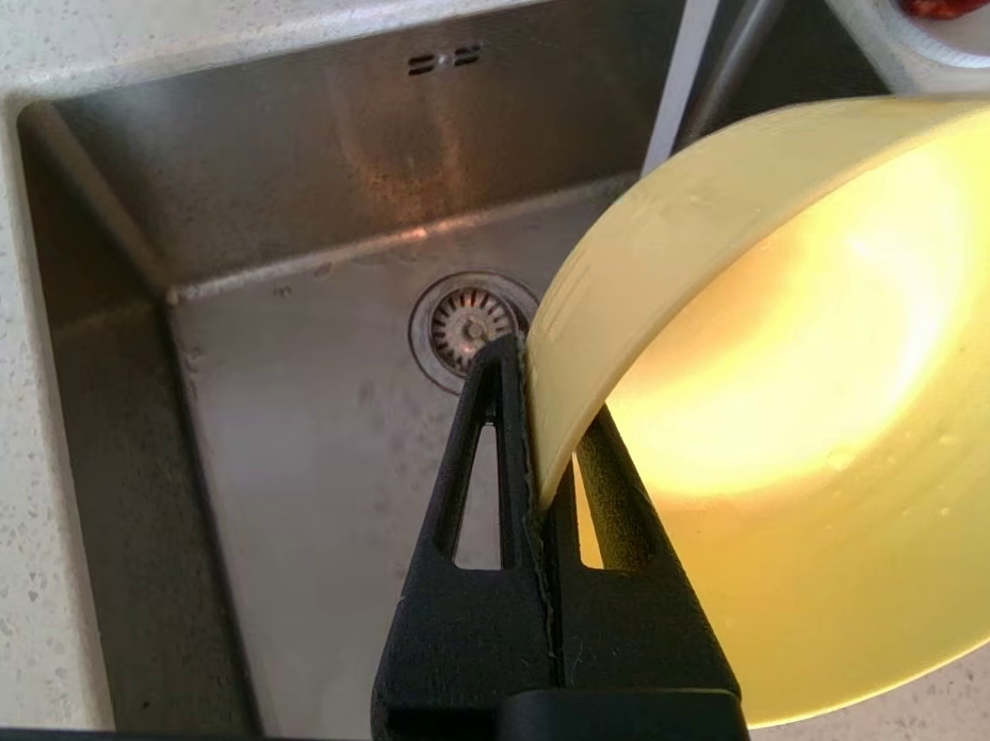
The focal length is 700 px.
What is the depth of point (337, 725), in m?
0.456
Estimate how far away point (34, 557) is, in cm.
28.2
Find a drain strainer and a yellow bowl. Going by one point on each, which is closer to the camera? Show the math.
Drain strainer: at (474, 307), depth ~ 56.8 cm
Yellow bowl: at (839, 310), depth ~ 15.2 cm
Comparison: 15.2 < 56.8
Closer to the camera: yellow bowl
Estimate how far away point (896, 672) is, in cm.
13.0
